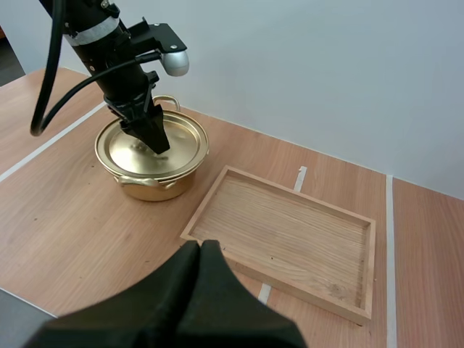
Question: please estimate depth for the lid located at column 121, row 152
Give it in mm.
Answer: 412 millimetres

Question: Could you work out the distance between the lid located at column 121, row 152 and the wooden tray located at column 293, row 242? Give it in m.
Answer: 0.286 metres

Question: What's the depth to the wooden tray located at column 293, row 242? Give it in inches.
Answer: 16.3 inches

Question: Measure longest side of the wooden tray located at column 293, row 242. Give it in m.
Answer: 0.258 metres

